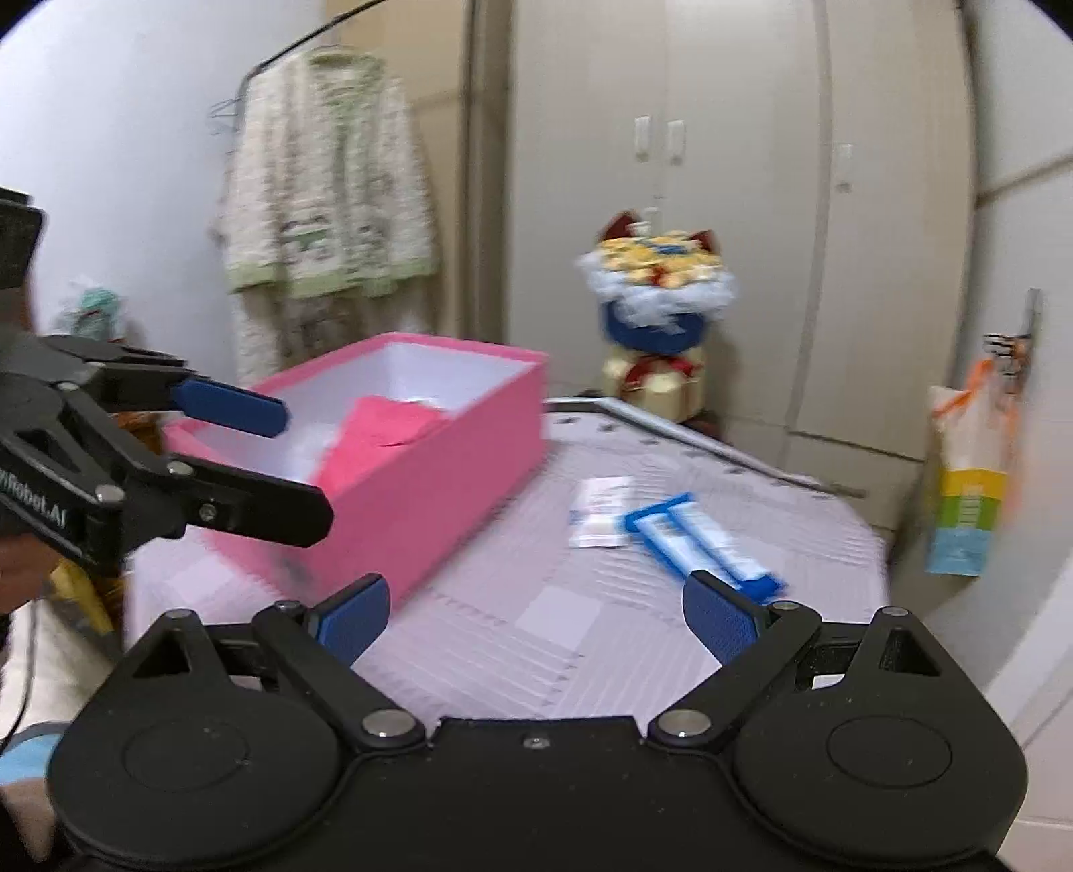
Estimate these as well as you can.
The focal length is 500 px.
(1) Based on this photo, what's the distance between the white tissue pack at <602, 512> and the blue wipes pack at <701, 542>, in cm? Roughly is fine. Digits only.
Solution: 9
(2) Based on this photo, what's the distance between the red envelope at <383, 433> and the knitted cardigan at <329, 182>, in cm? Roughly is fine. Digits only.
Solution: 93
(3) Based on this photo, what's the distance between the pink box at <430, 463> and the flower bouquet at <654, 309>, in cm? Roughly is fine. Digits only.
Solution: 57
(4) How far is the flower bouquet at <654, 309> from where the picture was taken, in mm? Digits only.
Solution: 770
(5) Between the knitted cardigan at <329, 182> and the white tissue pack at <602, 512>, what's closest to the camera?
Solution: white tissue pack
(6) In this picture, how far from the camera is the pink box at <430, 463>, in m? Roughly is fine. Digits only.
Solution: 0.33
